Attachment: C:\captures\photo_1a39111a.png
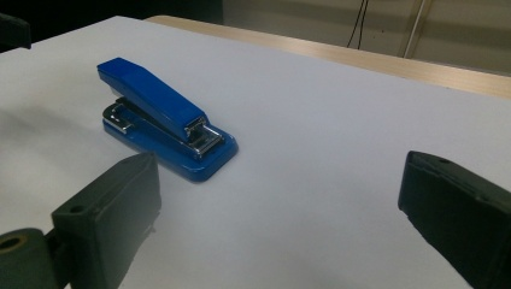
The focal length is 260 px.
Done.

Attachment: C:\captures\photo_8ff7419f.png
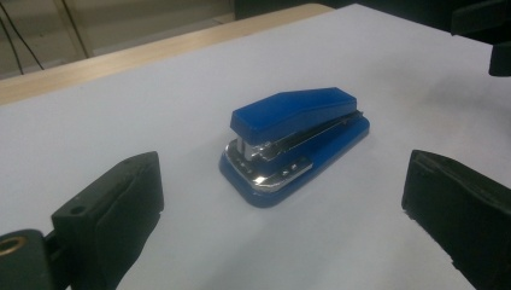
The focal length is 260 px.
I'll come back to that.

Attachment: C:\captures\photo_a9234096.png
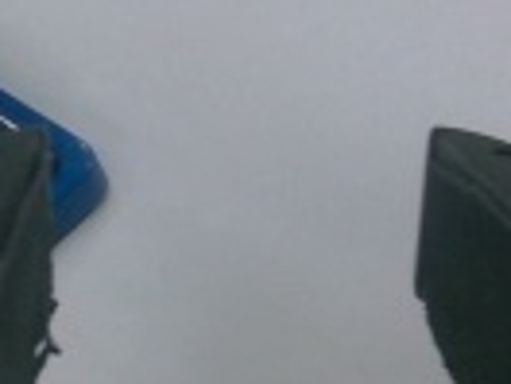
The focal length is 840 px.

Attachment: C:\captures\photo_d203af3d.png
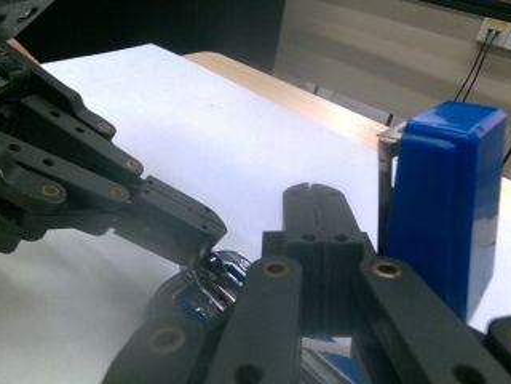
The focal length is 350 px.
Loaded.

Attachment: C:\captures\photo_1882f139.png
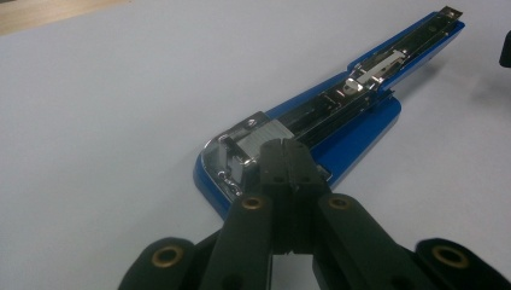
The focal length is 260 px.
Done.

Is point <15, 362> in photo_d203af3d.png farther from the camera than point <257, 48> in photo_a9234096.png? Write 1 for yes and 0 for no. 0
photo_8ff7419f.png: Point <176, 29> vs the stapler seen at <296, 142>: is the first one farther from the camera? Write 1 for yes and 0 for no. 1
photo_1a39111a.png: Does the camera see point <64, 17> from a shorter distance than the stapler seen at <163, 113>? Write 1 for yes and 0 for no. 0
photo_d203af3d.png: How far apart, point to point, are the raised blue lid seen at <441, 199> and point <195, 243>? 10.4 cm
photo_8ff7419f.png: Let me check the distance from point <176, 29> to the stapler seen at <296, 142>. 150.0 cm
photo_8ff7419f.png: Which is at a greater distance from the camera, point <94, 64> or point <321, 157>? Point <94, 64>
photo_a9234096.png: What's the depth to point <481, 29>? 23.5 cm
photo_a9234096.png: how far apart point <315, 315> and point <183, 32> 10.0 cm
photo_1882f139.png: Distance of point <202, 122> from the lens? 16.0 cm
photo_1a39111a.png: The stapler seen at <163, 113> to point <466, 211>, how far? 17.9 cm
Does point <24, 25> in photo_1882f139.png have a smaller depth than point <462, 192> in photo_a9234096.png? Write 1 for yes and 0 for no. 0
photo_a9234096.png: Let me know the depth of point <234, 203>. 19.2 cm
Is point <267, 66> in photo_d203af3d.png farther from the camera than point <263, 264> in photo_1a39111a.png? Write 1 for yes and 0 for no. 1
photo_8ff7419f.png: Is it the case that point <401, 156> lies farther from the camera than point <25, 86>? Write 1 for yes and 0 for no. 0
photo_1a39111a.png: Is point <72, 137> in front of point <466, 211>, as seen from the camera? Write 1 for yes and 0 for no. 0
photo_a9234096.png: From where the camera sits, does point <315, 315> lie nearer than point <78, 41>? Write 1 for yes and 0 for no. 1
